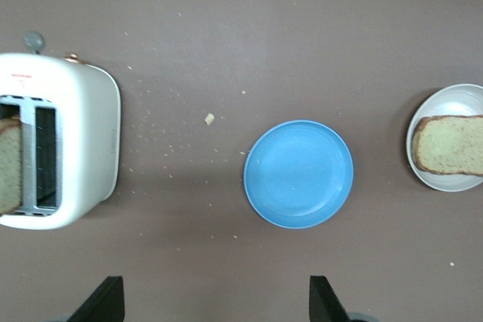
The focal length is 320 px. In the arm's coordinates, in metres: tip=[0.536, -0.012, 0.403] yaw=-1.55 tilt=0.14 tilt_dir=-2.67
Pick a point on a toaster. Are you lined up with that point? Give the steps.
Toaster: at (80, 140)
Where the gripper would land: (217, 150)
Error right in the image ≈ -0.171 m
Error up in the image ≈ 0.044 m
Image right, in the arm's axes = (cos(yaw), sin(yaw)) = (cos(-1.55), sin(-1.55)) = (0.021, -1.000)
Image up, in the arm's axes = (-sin(yaw), cos(yaw)) = (1.000, 0.021)
Move = error right · image right + error up · image up = -0.171 · (0.021, -1.000) + 0.044 · (1.000, 0.021) = (0.040, 0.172) m
New position = tip + move = (0.536, -0.012) + (0.040, 0.172) = (0.576, 0.160) m
Length of the move = √(0.040² + 0.172²) = 0.177 m
Lined up (within 0.02 m)? 0.177 ≥ 0.02, so no
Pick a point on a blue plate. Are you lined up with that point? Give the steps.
Blue plate: at (298, 173)
Where the gripper would land: (217, 150)
Error right in the image ≈ 0.146 m
Error up in the image ≈ -0.048 m
Image right, in the arm's axes = (cos(yaw), sin(yaw)) = (cos(-1.55), sin(-1.55)) = (0.021, -1.000)
Image up, in the arm's axes = (-sin(yaw), cos(yaw)) = (1.000, 0.021)
Move = error right · image right + error up · image up = 0.146 · (0.021, -1.000) + (-0.048) · (1.000, 0.021) = (-0.045, -0.147) m
New position = tip + move = (0.536, -0.012) + (-0.045, -0.147) = (0.491, -0.159) m
Length of the move = √((-0.045)² + (-0.147)²) = 0.154 m
Lined up (within 0.02 m)? 0.154 ≥ 0.02, so no
